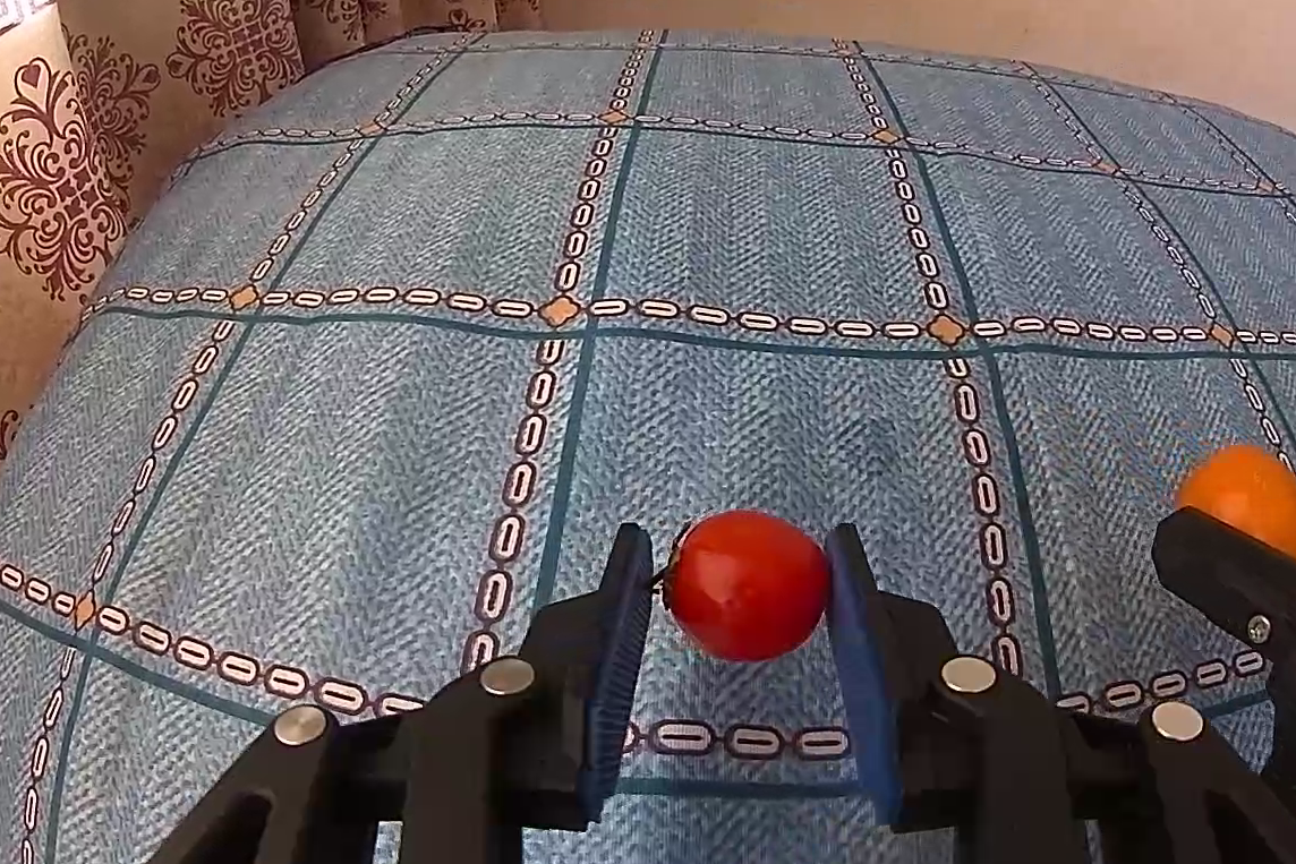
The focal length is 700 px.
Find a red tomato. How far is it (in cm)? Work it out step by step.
Location: (742, 582)
Opposite edges: (679, 549), (816, 625)
Apparent span = √((816 − 679)² + (625 − 549)²) = 157 px
Real span ≈ 2.6 cm
Depth = focal length × real span ÷ apparent span = 700 × 2.6 ÷ 157 = 11.6 cm
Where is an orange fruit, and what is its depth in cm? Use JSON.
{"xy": [1239, 486], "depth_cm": 12.0}
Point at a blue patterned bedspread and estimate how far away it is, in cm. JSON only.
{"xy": [466, 307], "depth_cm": 21.8}
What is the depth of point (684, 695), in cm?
14.1
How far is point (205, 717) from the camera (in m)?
0.119
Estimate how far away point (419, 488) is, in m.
0.172
